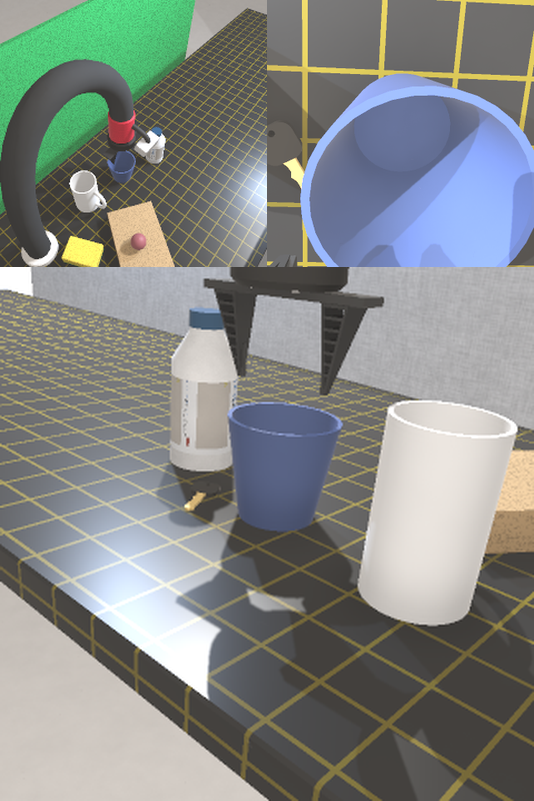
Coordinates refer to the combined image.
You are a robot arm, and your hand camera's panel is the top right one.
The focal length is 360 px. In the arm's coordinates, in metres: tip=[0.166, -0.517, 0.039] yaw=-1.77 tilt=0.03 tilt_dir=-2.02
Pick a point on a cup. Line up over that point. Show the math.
Cup: pixel (420, 187)
Spot straight below the gripper: (394, 132)
Error right in the image: about 0.013 m
Error up in the image: about -0.024 m
Image right, in the arm's axes = (cos(yaw), sin(yaw)) = (cos(-1.77), sin(-1.77)) = (-0.198, -0.980)
Image up, in the arm's axes = (-sin(yaw), cos(yaw)) = (0.980, -0.198)
Move = error right * image right + error up * image up = 0.013 * (-0.198, -0.980) + (-0.024) * (0.980, -0.198) = (-0.026, -0.008) m
New position = tip + move = (0.166, -0.517) + (-0.026, -0.008) = (0.140, -0.525) m
Distance to move = sqrt((-0.026)^2 + (-0.008)^2) = 0.027 m
Lined up before the move (within 0.02 m)? 0.027 >= 0.02, so no
